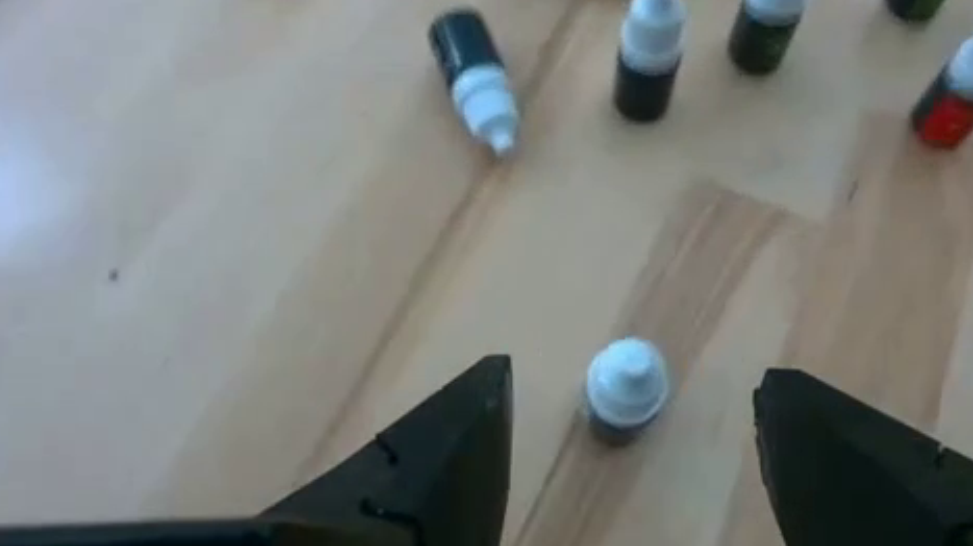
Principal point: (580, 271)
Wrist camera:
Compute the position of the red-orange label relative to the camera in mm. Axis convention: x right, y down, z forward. [110, -45, 196]
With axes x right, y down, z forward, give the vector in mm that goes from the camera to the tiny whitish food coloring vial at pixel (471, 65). [-32, -59, 195]
